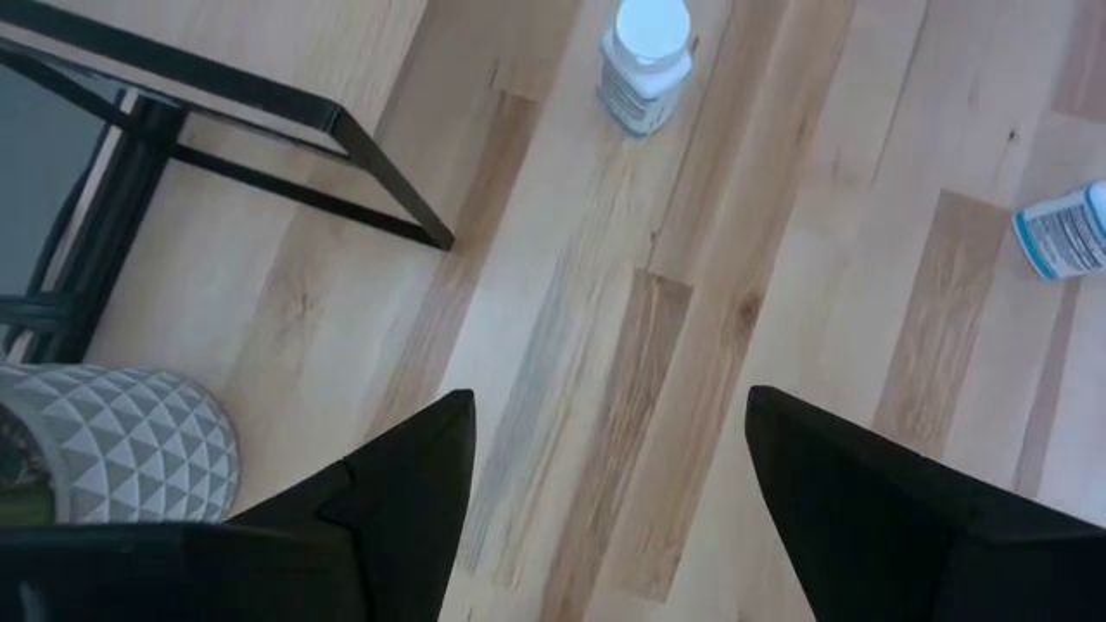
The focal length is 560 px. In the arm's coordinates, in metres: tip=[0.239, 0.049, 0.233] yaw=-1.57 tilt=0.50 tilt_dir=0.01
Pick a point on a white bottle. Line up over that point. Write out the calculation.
White bottle: at (647, 57)
Spot straight below the gripper: (579, 405)
Offset right in the image ≈ 0.035 m
Offset up in the image ≈ 0.177 m
Image right, in the arm's axes = (cos(yaw), sin(yaw)) = (cos(-1.57), sin(-1.57)) = (0.001, -1.000)
Image up, in the arm's axes = (-sin(yaw), cos(yaw)) = (1.000, 0.001)
Move = offset right × image right + offset up × image up = 0.035 × (0.001, -1.000) + 0.177 × (1.000, 0.001) = (0.177, -0.035) m
New position = tip + move = (0.239, 0.049) + (0.177, -0.035) = (0.416, 0.014) m
Distance to move = √(0.177² + (-0.035)²) = 0.180 m
Lined up before the move (within 0.02 m)? 0.180 ≥ 0.02, so no
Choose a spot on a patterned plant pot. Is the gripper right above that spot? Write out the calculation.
Patterned plant pot: at (128, 429)
Spot straight below the gripper: (579, 405)
Offset right in the image ≈ -0.219 m
Offset up in the image ≈ -0.010 m
Image right, in the arm's axes = (cos(yaw), sin(yaw)) = (cos(-1.57), sin(-1.57)) = (0.001, -1.000)
Image up, in the arm's axes = (-sin(yaw), cos(yaw)) = (1.000, 0.001)
Move = offset right × image right + offset up × image up = -0.219 × (0.001, -1.000) + (-0.010) × (1.000, 0.001) = (-0.010, 0.219) m
New position = tip + move = (0.239, 0.049) + (-0.010, 0.219) = (0.229, 0.268) m
Distance to move = √((-0.010)² + 0.219²) = 0.219 m
Lined up (within 0.02 m)? 0.219 ≥ 0.02, so no
